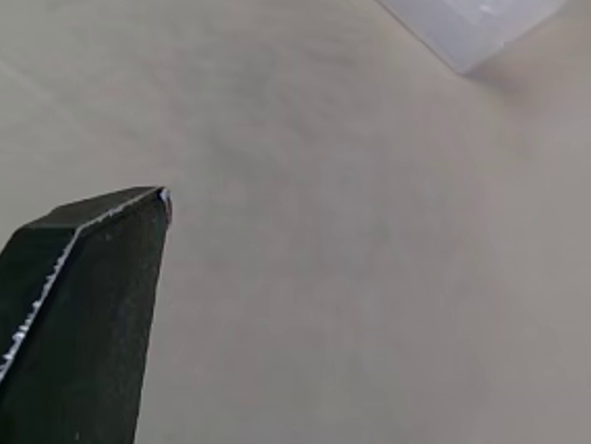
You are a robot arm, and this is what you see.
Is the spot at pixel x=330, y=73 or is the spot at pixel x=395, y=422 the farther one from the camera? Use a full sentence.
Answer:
Depth comparison of the spot at pixel x=330, y=73 and the spot at pixel x=395, y=422: the farther is the spot at pixel x=330, y=73.
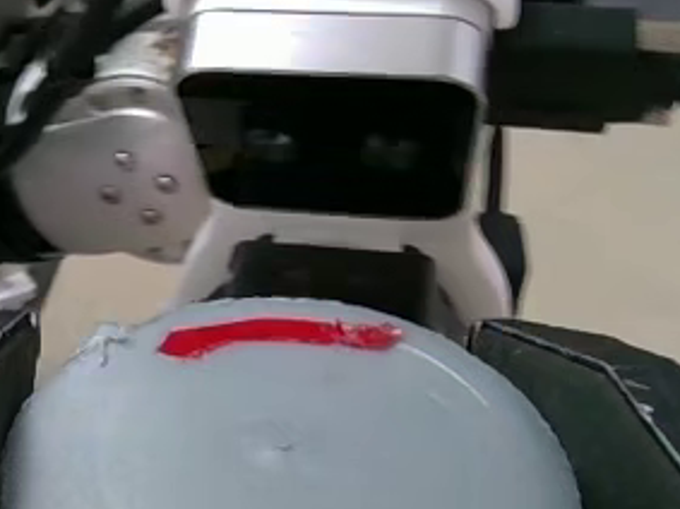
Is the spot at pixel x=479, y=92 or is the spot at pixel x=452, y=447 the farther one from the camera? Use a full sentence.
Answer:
Depth comparison of the spot at pixel x=479, y=92 and the spot at pixel x=452, y=447: the farther is the spot at pixel x=479, y=92.
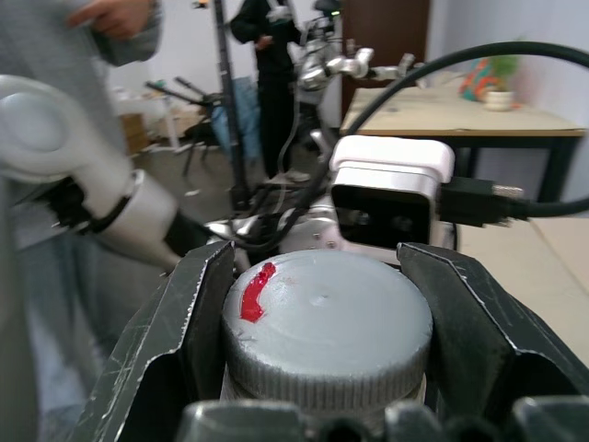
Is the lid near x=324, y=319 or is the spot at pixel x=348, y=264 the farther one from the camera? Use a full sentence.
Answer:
Depth comparison of the lid near x=324, y=319 and the spot at pixel x=348, y=264: the farther is the spot at pixel x=348, y=264.
